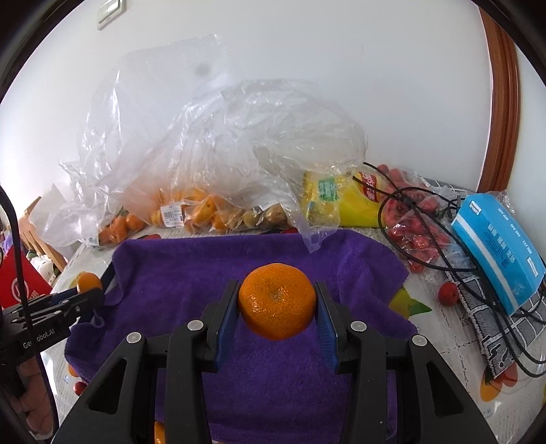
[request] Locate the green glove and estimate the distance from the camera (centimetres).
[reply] No green glove in view
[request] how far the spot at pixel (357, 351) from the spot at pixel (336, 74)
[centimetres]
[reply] About 35.8 cm
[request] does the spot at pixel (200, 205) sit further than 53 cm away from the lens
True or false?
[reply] False
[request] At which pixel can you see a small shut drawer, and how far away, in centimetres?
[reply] Can't see any small shut drawer
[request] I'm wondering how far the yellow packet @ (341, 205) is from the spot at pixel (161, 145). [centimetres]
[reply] About 23.3 cm
